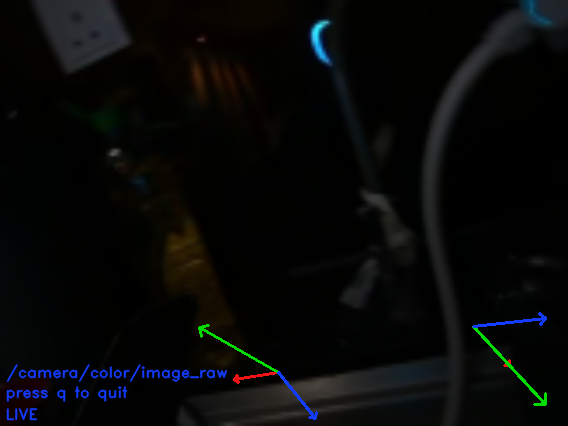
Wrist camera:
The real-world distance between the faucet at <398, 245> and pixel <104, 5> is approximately 356 mm.
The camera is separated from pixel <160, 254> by 487 mm.
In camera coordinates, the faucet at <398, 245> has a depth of 388 mm.
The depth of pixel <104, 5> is 495 mm.
